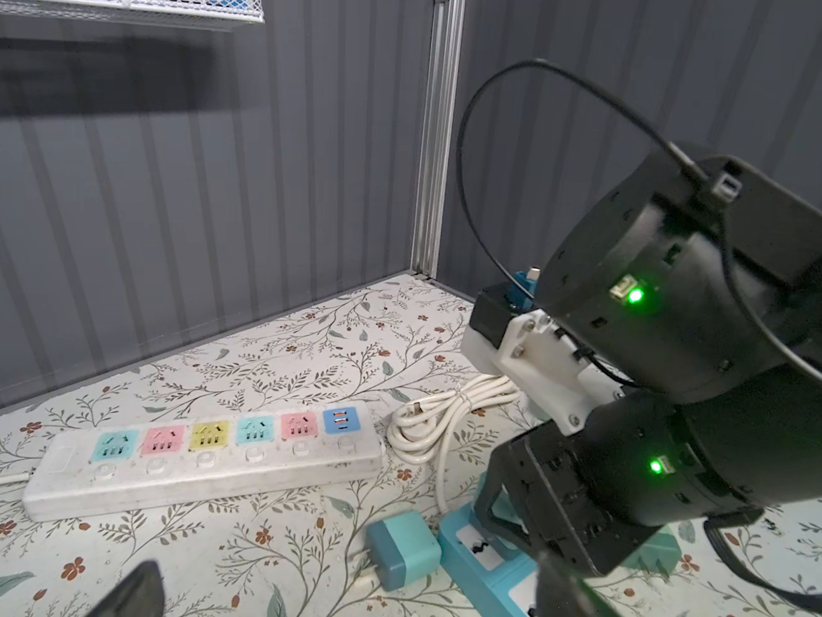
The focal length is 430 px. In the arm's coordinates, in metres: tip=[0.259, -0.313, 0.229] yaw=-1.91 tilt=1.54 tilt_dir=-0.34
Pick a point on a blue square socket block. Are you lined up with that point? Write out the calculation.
Blue square socket block: at (117, 443)
Spot straight below the gripper: below the image
Error right in the image ≈ -0.209 m
Error up in the image ≈ 0.249 m
Image right, in the arm's axes = (cos(yaw), sin(yaw)) = (cos(-1.91), sin(-1.91)) = (-0.333, -0.943)
Image up, in the arm's axes = (-sin(yaw), cos(yaw)) = (0.943, -0.333)
Move = error right * image right + error up * image up = -0.209 * (-0.333, -0.943) + 0.249 * (0.943, -0.333) = (0.304, 0.114) m
Target = tip + move = (0.259, -0.313) + (0.304, 0.114) = (0.563, -0.199) m
Distance to move = sqrt(0.304^2 + 0.114^2) = 0.325 m
Lined up (within 0.02 m)? 0.325 >= 0.02, so no
